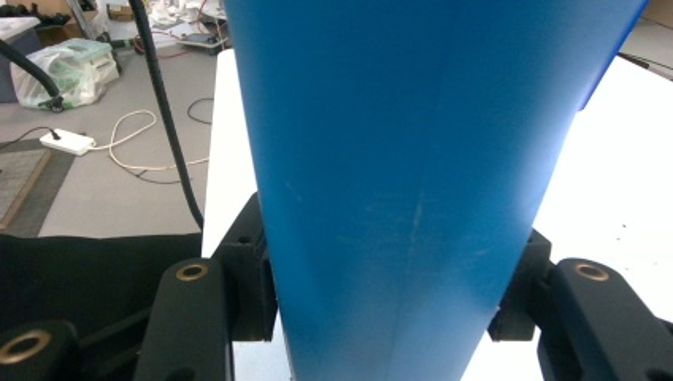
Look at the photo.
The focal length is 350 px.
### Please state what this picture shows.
The picture shows a large, smooth blue object held between two black gripper fingers above a white surface, with a cluttered floor in the background.

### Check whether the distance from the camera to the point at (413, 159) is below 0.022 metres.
No.

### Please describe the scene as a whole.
A smooth blue object with light scuff marks fills the centre of the view, with a black gripper finger on either side of it and a white surface behind it. To the left, a grey floor holds a white power strip, several cables and a translucent plastic bag. Further clutter is visible in the background.

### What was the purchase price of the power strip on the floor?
The photo cannot show that.

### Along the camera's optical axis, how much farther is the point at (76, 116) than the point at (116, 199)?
0.56 metres.

